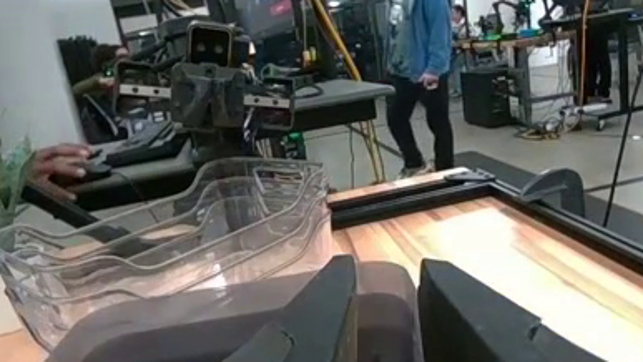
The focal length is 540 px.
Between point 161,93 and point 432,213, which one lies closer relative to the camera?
point 161,93

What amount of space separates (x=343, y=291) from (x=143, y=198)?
1.071 metres

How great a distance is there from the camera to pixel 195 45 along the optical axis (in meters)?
0.587

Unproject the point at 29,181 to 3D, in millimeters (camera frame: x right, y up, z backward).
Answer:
(-371, -1, -696)

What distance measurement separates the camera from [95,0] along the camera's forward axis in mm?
4916

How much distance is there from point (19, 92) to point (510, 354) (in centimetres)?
550.5

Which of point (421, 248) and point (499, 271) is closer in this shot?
point (499, 271)

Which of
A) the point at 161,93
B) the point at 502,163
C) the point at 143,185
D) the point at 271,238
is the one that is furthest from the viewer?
the point at 502,163

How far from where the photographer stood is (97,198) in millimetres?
1072

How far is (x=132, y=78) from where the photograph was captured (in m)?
0.556

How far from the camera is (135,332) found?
340 millimetres

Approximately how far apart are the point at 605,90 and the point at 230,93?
4.896m

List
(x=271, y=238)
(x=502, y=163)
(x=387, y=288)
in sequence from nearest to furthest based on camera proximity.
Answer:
1. (x=387, y=288)
2. (x=271, y=238)
3. (x=502, y=163)

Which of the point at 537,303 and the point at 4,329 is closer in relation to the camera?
the point at 537,303

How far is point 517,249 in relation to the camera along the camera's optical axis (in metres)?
0.615

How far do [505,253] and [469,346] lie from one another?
56.7cm

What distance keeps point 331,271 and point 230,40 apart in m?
0.532

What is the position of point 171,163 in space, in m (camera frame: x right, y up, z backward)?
(-0.309, 0.036, -1.132)

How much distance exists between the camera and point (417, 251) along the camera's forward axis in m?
0.657

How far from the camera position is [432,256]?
2.082 feet

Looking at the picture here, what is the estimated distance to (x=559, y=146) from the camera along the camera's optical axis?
421.2 centimetres

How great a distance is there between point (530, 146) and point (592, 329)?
4191 mm

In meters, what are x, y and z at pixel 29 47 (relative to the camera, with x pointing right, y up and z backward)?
(-2.549, 1.169, -4.785)
